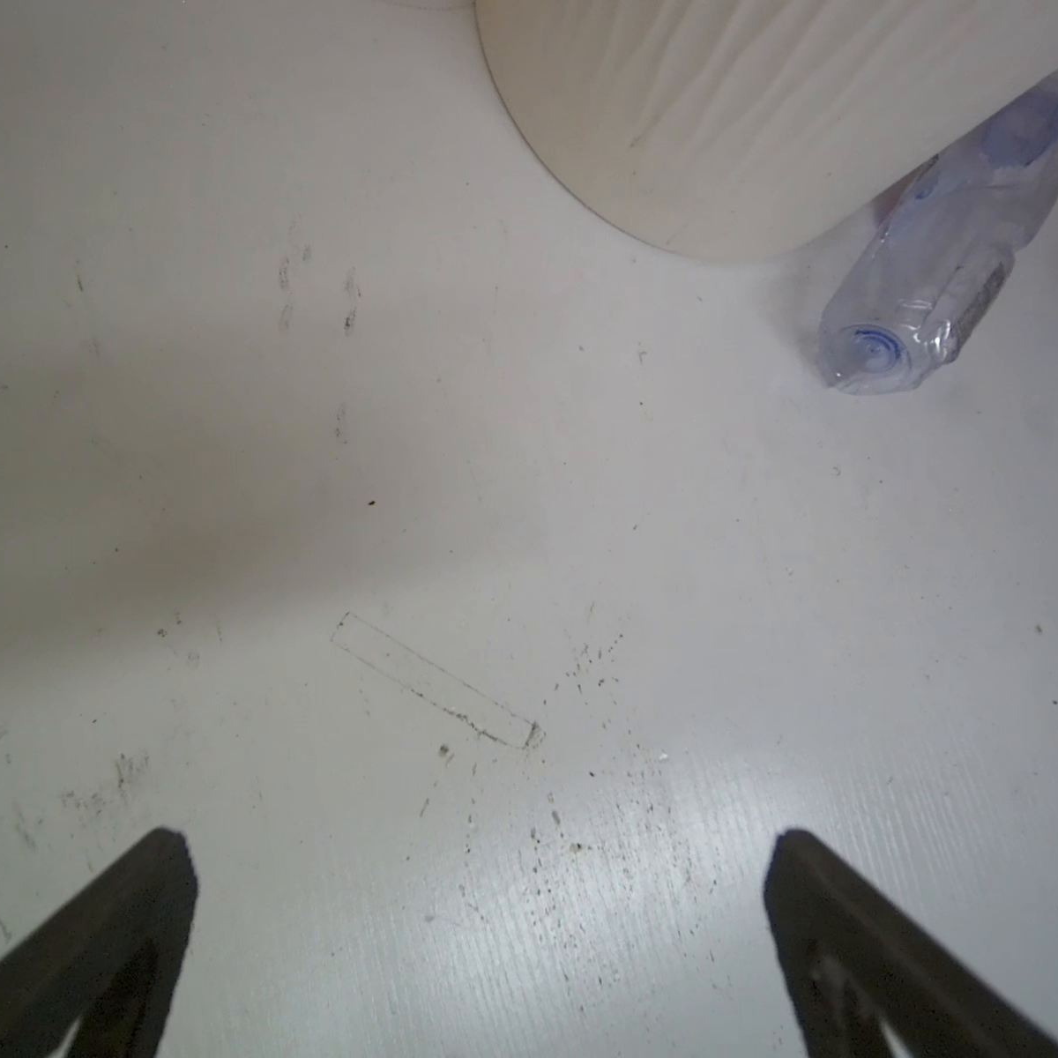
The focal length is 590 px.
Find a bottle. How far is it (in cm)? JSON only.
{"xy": [910, 302], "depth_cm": 23.6}
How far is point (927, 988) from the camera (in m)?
0.064
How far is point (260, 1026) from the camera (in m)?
0.195
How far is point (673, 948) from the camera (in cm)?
22.8
